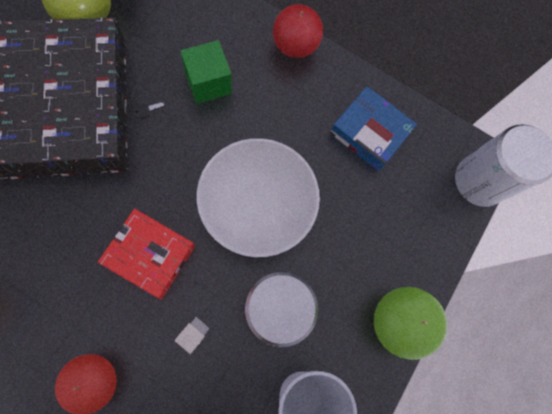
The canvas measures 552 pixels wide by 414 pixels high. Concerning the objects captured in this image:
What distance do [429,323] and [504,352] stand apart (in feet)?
1.347

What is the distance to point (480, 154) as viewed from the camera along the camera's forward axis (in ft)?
1.830

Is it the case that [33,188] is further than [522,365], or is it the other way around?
[522,365]

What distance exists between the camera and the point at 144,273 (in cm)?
53.1

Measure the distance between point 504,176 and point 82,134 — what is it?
49.3 centimetres

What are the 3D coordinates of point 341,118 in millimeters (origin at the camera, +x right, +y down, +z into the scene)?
(86, -117, 598)

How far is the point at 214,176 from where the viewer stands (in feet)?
1.859

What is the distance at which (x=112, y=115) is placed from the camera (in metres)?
0.547

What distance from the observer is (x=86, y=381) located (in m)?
0.471

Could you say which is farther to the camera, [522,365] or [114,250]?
[522,365]

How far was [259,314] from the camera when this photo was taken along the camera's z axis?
523mm

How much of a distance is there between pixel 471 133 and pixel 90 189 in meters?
0.522

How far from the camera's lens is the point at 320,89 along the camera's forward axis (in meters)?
0.639

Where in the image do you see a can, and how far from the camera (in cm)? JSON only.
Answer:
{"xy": [507, 165], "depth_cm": 51.2}

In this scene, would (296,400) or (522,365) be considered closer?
(296,400)

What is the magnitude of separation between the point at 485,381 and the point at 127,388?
0.618m

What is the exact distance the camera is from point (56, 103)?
54.5 cm

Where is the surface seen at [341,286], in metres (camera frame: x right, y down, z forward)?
(0.082, 0.101, 0.573)

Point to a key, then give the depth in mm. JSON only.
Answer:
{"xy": [145, 110], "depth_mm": 605}

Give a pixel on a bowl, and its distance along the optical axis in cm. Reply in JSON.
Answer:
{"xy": [257, 198], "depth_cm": 58.8}

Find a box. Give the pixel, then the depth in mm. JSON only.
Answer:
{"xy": [147, 253], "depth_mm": 537}
